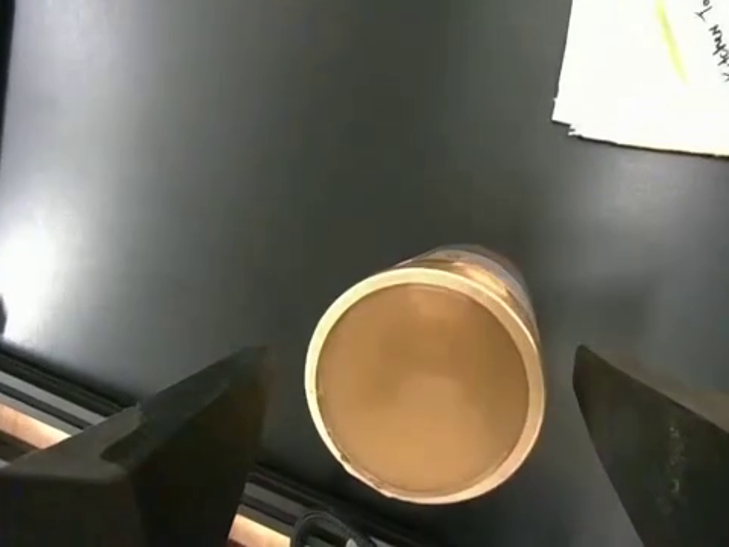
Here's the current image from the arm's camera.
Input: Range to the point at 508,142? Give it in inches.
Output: 8.1
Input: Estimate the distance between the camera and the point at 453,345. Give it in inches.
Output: 4.5
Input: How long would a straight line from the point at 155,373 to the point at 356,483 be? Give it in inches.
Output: 5.0
